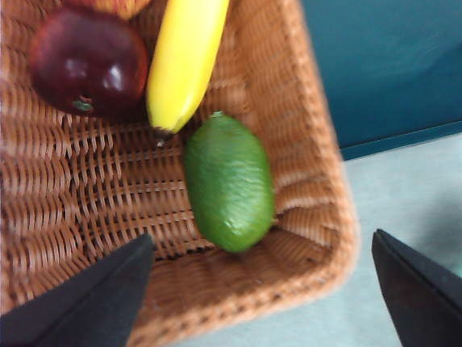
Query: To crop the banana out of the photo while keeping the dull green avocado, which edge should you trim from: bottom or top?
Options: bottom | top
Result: top
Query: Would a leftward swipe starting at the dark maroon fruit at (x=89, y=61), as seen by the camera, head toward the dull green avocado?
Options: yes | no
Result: no
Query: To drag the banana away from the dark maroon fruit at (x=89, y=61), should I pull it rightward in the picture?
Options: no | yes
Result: yes
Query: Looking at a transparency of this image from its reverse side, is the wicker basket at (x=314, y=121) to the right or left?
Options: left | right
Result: left
